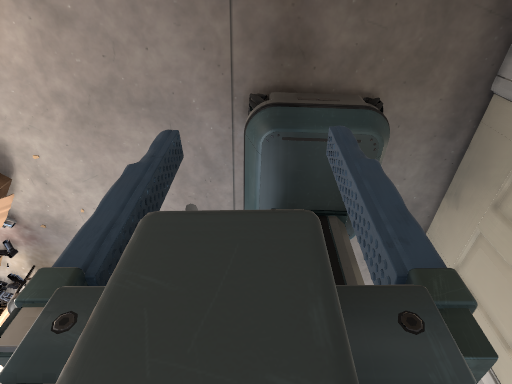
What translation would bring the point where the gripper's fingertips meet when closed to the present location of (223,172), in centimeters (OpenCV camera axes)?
(-14.1, -5.7, 113.5)

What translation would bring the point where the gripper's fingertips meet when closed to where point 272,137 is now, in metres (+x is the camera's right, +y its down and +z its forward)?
(0.052, -0.140, 0.754)

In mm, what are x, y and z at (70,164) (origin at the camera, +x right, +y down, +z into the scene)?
(-804, -119, 1292)

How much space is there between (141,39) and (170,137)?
1037 millimetres

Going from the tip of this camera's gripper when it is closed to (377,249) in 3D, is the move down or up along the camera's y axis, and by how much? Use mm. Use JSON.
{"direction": "down", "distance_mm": 46}

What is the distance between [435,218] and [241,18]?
120.8 centimetres

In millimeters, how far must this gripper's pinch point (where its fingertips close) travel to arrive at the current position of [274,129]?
760

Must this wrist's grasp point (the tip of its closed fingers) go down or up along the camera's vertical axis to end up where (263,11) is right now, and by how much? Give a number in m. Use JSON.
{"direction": "up", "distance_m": 0.548}

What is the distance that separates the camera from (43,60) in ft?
3.439

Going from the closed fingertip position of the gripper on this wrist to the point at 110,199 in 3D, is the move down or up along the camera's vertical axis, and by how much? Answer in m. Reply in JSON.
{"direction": "down", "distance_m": 0.031}

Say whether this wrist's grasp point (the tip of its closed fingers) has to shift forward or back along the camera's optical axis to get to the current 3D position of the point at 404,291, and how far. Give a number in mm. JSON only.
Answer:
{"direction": "back", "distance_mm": 104}

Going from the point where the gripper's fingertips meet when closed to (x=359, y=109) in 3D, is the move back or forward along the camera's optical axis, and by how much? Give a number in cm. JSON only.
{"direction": "forward", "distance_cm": 76.5}

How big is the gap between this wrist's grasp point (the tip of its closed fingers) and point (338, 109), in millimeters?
839

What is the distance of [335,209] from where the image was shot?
107.8cm

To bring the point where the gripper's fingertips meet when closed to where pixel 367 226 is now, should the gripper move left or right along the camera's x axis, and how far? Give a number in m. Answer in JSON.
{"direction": "right", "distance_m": 0.038}

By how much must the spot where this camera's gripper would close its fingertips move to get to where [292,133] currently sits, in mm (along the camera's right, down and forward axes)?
(113, -151, 745)

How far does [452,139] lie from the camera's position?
119.3cm

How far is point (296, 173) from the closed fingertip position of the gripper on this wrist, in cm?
83.9

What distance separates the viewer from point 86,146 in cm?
124.0

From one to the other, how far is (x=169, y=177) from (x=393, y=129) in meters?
1.206
